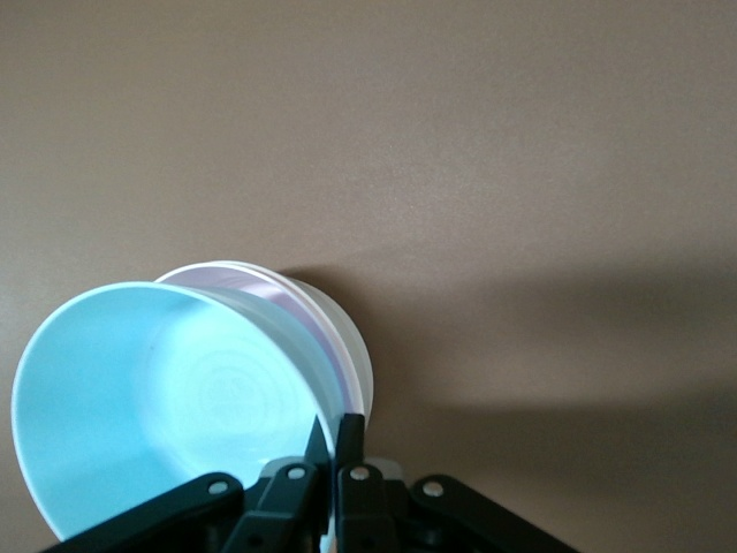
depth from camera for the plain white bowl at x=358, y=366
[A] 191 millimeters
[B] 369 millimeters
A
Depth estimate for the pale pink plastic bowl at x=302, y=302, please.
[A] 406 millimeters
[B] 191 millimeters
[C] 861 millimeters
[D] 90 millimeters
B
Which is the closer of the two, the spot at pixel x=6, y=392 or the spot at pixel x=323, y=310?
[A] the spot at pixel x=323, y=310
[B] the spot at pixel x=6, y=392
A
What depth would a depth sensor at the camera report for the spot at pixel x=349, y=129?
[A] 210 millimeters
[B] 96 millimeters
A
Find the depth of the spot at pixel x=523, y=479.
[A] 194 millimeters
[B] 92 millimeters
A
